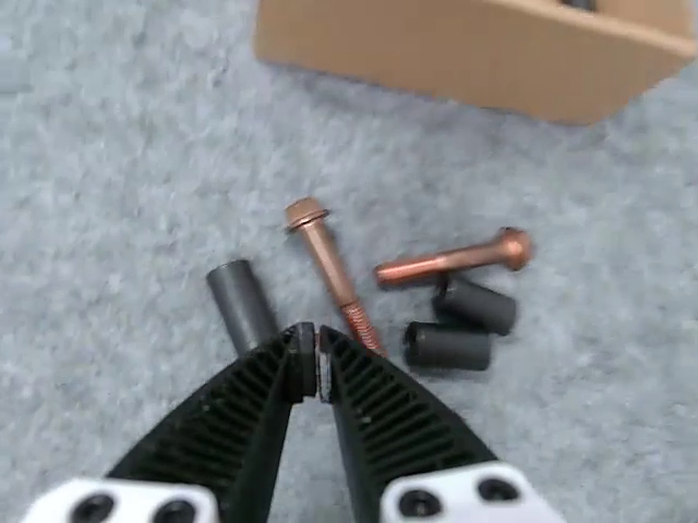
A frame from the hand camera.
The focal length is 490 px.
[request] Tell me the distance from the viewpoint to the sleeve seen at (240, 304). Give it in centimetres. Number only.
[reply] 17.2
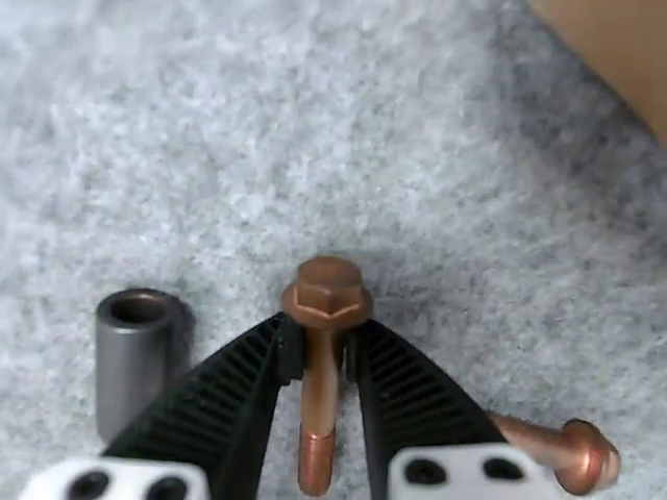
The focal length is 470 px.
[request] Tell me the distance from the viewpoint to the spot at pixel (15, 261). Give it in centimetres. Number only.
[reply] 11.8
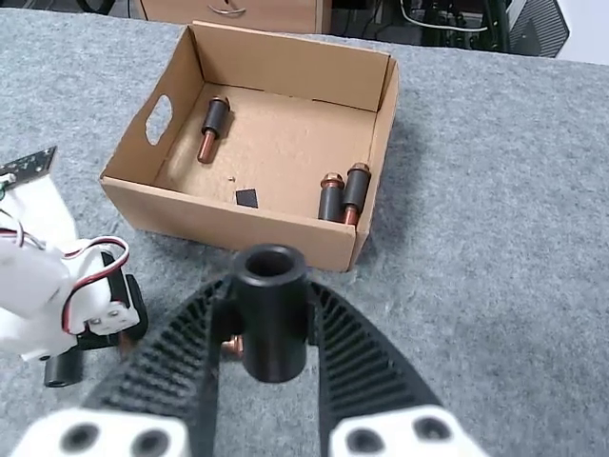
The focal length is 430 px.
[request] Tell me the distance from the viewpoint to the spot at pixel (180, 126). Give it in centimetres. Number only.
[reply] 40.4
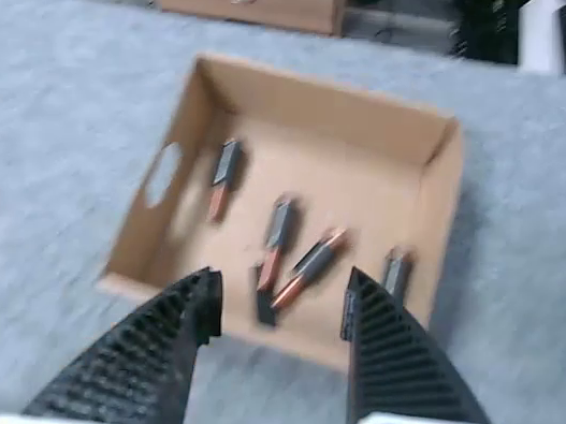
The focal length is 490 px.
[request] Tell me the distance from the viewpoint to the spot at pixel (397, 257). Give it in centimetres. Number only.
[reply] 32.7
